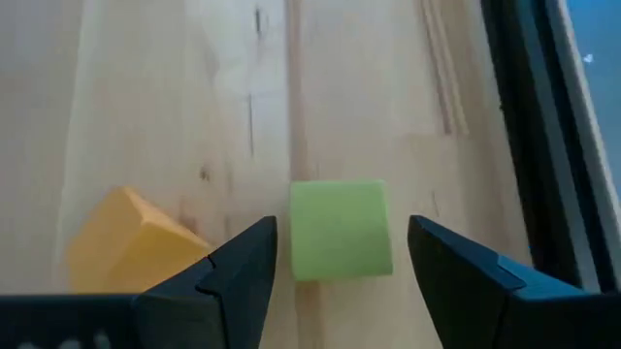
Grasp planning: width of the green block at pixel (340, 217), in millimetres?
30 mm.
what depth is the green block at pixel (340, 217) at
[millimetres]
97 mm.
